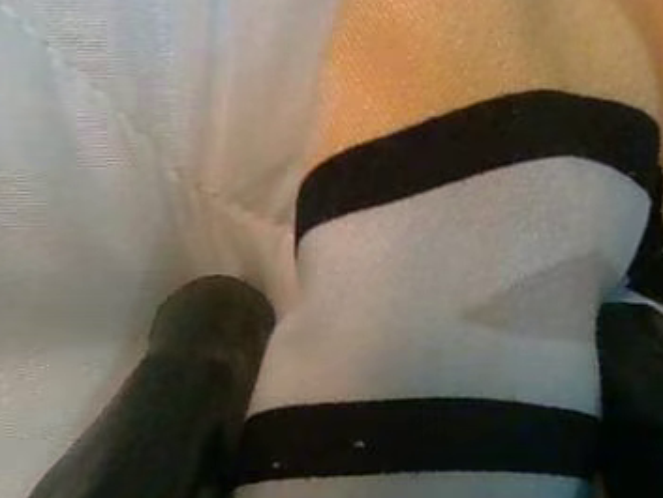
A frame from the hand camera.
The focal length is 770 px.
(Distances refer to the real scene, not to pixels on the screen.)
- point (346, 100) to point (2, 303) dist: 5.1 centimetres.
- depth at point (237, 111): 9.1 centimetres.
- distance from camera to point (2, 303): 9.6 centimetres.
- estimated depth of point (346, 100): 7.8 centimetres.
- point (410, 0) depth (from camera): 7.7 centimetres.
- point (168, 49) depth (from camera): 9.2 centimetres.
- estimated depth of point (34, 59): 9.1 centimetres.
